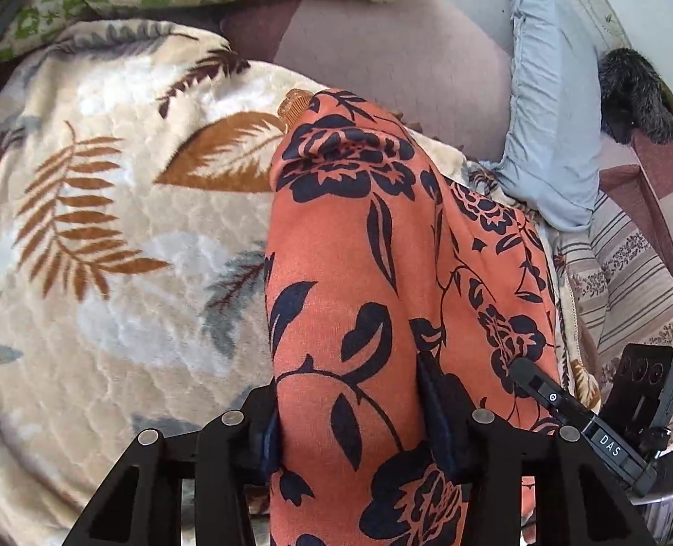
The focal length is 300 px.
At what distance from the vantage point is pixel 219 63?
28.7 centimetres

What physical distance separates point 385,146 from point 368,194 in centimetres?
3.6

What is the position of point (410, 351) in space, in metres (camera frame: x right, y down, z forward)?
(0.025, 0.027, 0.098)

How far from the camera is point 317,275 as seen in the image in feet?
0.33

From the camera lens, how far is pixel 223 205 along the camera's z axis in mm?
247

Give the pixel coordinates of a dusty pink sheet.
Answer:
[391, 46]

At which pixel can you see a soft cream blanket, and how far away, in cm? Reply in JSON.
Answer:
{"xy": [111, 265], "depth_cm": 18.4}

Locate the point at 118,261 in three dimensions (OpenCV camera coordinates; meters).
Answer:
(-0.170, -0.010, 0.188)

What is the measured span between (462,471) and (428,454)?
2.8 centimetres

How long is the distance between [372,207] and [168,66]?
13.51 inches

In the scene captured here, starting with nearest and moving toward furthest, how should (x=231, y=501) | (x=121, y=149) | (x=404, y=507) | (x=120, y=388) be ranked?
(x=231, y=501) < (x=404, y=507) < (x=120, y=388) < (x=121, y=149)

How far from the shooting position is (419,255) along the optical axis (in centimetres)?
12.4

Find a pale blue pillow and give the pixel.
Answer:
(548, 133)

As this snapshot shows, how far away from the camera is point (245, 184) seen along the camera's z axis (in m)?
0.27

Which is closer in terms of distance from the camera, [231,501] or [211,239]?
[231,501]

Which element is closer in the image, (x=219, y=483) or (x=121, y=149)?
(x=219, y=483)

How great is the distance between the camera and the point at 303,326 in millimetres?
93

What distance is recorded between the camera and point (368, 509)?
0.233 feet

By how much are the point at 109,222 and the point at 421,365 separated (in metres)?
0.25

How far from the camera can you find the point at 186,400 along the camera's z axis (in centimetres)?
17.9
